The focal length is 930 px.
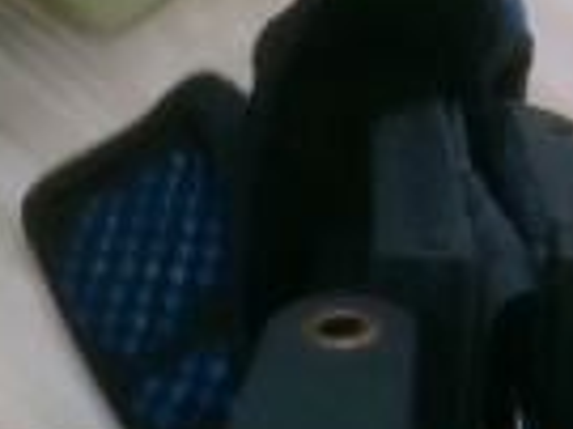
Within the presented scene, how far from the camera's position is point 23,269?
25.0 cm

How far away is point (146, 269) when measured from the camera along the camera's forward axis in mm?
234

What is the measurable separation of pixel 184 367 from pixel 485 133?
0.457 ft

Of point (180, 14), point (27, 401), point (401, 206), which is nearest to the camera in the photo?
point (401, 206)

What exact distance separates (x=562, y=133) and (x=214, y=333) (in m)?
0.146

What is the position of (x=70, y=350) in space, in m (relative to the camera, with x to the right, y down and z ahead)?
(-0.052, 0.033, 0.238)

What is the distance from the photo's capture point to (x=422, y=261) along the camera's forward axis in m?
0.074

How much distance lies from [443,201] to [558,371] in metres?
0.017

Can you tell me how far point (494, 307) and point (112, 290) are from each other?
16.4 centimetres

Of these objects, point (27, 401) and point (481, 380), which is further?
point (27, 401)

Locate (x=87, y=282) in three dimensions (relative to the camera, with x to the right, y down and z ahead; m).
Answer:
(-0.048, 0.016, 0.234)

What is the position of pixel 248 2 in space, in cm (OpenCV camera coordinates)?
(-1.2, -6.8, 29.1)

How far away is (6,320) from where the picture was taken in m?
0.244

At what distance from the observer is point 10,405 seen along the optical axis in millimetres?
233

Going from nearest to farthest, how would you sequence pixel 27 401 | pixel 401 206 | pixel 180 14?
pixel 401 206 → pixel 27 401 → pixel 180 14

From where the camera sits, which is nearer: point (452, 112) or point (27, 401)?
point (452, 112)

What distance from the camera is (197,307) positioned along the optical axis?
0.228 metres

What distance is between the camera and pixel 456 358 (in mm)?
75

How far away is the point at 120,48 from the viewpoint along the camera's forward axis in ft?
0.937

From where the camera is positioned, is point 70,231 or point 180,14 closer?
point 70,231

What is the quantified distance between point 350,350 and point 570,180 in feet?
0.094

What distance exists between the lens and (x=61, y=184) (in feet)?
0.816

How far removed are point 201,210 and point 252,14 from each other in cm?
7.8
